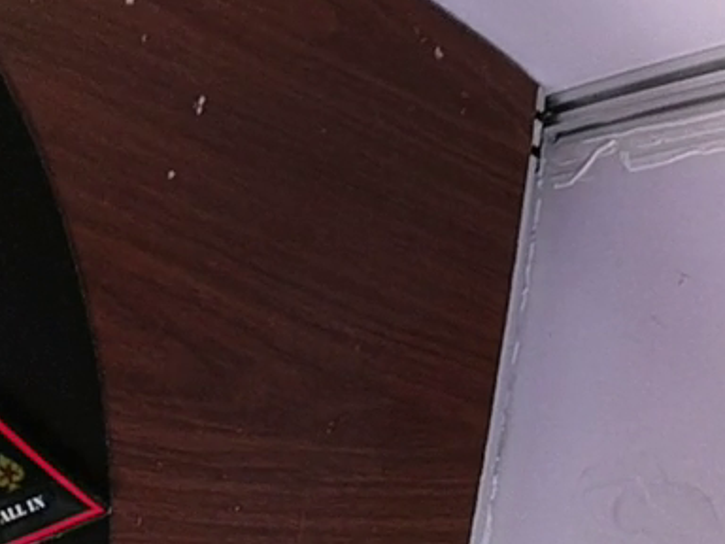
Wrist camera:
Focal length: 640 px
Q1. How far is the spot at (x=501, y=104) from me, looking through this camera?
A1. 401 mm

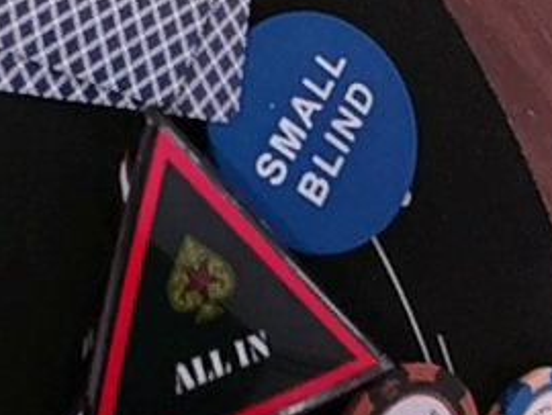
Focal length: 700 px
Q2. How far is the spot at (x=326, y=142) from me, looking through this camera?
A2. 137 mm

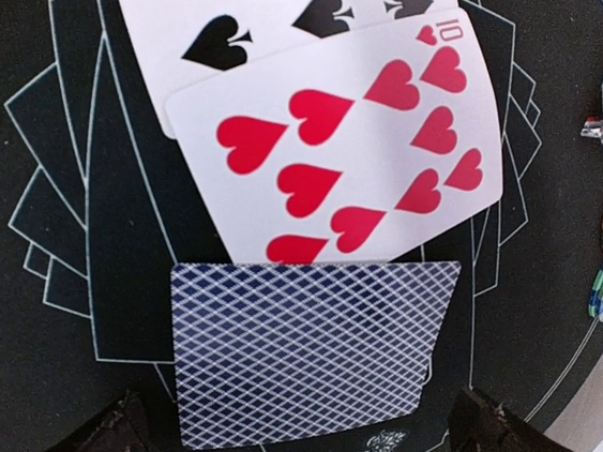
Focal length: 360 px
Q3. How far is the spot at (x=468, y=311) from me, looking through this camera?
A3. 117 mm

